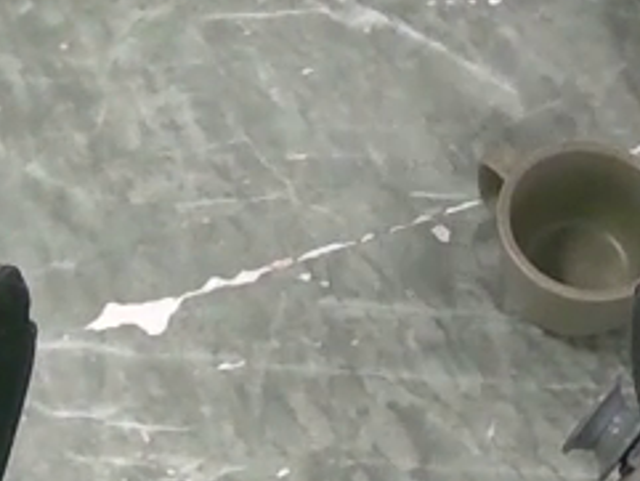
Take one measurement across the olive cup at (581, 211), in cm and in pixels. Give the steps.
Physical size ≈ 7.2 cm
Opposite edges: (567, 145), (607, 332)
Apparent size = sqrt((607 - 567)^2 + (332 - 145)^2) = 191 px
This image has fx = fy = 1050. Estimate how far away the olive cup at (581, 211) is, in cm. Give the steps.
Distance from the camera = focal length * physical size / apparent size = 1050 * 7.2 / 191 = 39.6 cm
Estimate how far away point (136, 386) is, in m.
0.415
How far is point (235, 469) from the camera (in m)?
0.396
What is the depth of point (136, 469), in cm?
39.8
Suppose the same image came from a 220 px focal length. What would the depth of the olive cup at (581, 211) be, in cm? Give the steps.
Distance from the camera = focal length * physical size / apparent size = 220 * 7.2 / 191 = 8.3 cm
